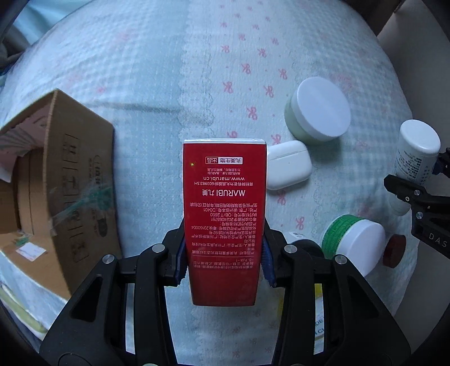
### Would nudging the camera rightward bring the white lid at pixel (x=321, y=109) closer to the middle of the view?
yes

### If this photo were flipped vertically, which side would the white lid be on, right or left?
right

